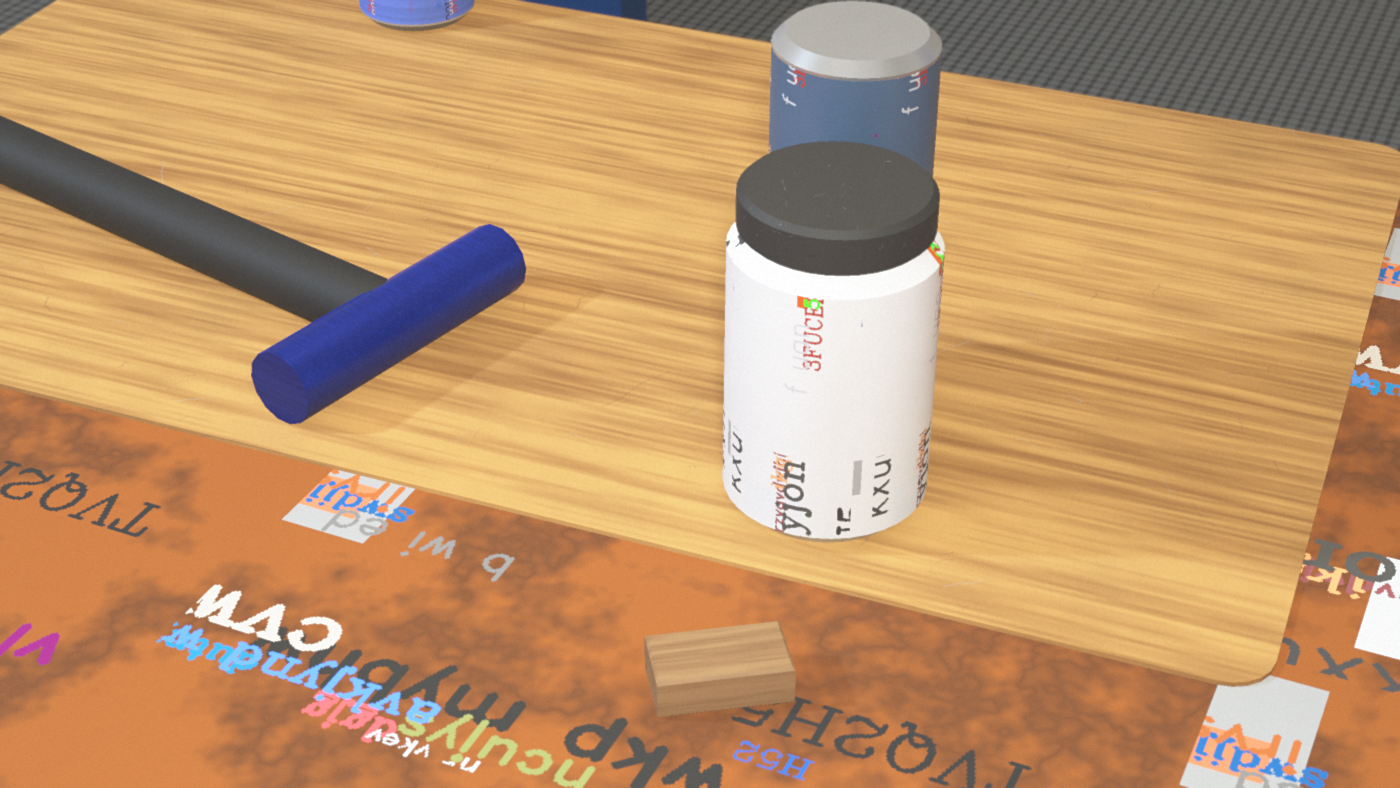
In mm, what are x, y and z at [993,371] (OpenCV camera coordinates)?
(102, -8, 768)

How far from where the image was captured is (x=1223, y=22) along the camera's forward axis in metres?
2.650

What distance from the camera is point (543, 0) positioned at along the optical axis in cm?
227.4

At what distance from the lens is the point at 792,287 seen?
2.075ft

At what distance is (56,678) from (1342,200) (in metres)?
0.527

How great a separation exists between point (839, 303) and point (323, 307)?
0.221 metres

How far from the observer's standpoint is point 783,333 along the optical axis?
640 millimetres

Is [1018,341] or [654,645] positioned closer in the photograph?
[654,645]

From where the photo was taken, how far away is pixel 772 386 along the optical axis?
25.70 inches

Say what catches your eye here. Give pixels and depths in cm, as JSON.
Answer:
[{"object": "block", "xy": [719, 669], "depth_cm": 61.6}]

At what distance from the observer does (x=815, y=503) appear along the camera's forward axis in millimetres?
669

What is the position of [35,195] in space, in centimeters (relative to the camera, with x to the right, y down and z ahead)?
(-25.7, -7.7, 85.3)

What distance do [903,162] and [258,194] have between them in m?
0.320

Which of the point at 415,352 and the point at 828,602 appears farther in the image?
the point at 415,352

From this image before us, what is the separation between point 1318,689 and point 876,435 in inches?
5.77

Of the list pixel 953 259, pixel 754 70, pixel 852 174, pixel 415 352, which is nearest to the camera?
pixel 852 174

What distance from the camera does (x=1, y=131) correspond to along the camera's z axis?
0.862 meters

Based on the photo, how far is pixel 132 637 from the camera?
0.646 metres
